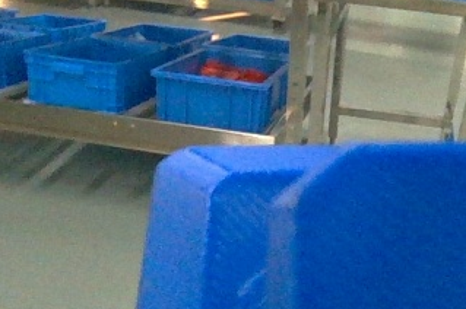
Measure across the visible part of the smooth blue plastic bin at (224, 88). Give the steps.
True size ≈ 39.5 cm
Edges: (159, 80), (283, 96)
Size in pixels = √((283 − 159)² + (96 − 80)²) = 125 px
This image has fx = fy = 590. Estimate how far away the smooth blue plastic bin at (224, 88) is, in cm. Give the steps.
Distance = focal length × true size ÷ size in pixels = 590 × 39.5 ÷ 125 = 186.4 cm
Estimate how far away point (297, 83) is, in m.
1.81
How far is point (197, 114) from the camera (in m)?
1.82
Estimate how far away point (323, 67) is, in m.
1.82
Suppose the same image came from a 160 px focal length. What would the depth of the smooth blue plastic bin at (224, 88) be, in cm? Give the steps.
Distance = focal length × true size ÷ size in pixels = 160 × 39.5 ÷ 125 = 50.6 cm
